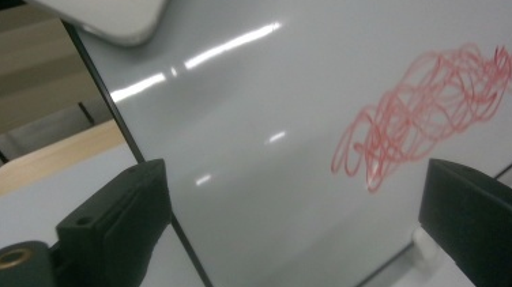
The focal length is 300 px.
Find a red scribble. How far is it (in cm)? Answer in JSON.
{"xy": [437, 106], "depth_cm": 20.4}
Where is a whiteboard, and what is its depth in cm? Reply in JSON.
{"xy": [262, 180], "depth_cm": 15.7}
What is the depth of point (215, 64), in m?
0.15
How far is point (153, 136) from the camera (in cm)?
14.0
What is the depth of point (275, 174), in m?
0.16
